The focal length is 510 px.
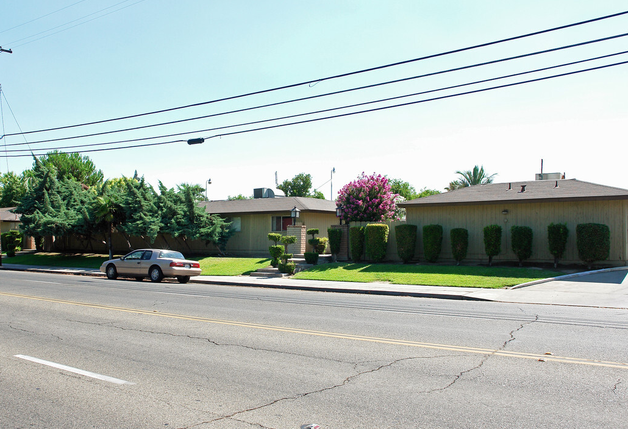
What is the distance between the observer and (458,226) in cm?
2397

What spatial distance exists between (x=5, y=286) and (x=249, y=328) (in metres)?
13.1

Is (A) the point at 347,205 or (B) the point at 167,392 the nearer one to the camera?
(B) the point at 167,392

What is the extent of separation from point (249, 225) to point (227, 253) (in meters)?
2.41

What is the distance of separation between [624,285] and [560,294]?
9.27ft

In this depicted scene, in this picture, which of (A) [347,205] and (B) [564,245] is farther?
(A) [347,205]

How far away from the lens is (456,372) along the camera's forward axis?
6.66 m

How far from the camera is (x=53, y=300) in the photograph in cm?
1404

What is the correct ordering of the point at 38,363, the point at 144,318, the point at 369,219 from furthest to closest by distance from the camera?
the point at 369,219
the point at 144,318
the point at 38,363

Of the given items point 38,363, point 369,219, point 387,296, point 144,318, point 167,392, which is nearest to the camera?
point 167,392

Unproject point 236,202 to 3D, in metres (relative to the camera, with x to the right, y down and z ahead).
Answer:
(-5.62, -0.90, 36.92)

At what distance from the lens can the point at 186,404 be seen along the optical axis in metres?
5.40

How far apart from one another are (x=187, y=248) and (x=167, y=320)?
83.3 feet

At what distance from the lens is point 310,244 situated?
87.4 ft

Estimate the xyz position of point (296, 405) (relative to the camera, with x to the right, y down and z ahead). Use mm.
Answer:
(-190, 1983, 5399)

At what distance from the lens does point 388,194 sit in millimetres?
31536

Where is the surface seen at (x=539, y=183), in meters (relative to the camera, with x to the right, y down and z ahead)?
(10.69, -1.50, 24.70)

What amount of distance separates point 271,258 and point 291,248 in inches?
125

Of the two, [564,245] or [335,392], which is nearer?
[335,392]

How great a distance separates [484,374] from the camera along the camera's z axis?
657 cm

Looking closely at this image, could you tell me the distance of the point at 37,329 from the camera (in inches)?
375

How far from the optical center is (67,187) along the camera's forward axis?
38.9 metres

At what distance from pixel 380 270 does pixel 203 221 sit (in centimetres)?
1405
